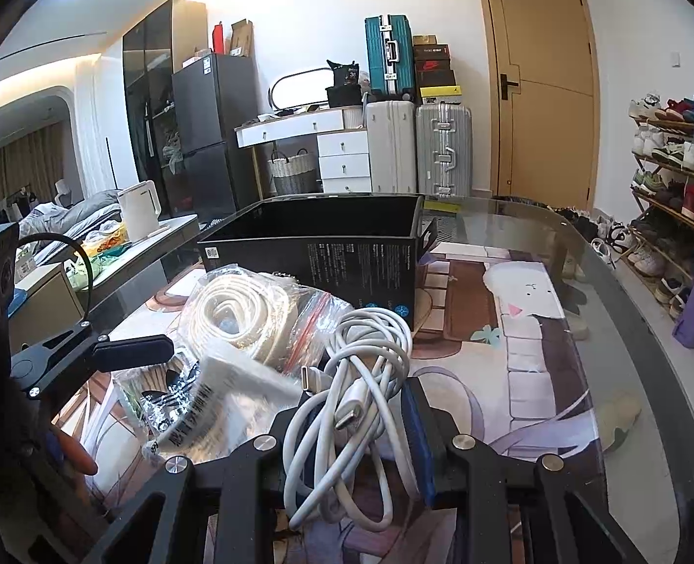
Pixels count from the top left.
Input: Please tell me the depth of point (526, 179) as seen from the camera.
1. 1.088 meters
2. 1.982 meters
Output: 2
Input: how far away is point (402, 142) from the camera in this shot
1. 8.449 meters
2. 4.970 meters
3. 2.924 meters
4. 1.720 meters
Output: 4
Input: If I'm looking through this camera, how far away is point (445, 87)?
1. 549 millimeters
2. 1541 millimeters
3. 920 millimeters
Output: 2
